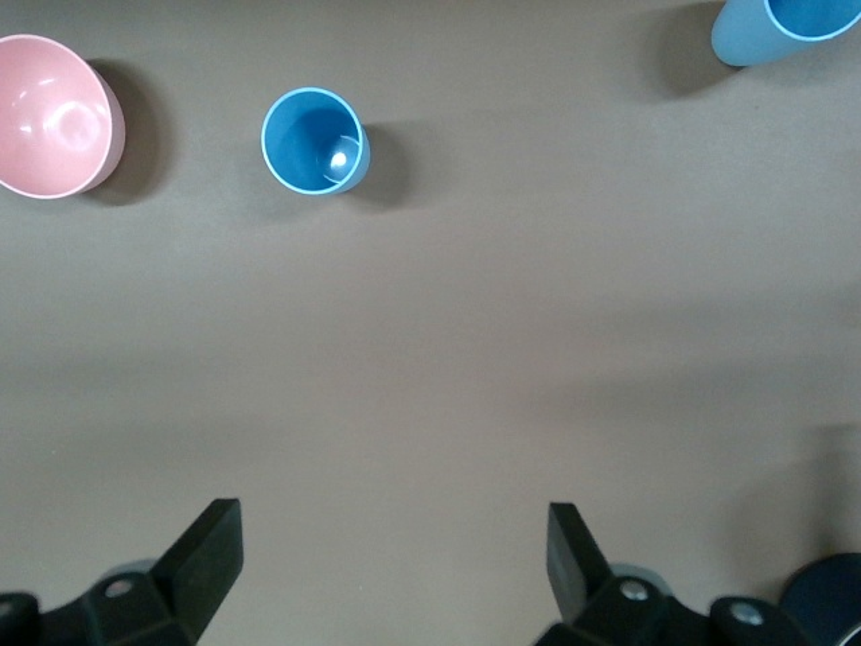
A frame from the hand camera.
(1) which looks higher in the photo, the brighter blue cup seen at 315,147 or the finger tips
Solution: the brighter blue cup seen at 315,147
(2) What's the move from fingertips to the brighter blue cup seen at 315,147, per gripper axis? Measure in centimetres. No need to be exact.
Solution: 10 centimetres left, 19 centimetres up and 34 centimetres forward
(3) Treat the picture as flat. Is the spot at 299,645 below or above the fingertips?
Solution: below
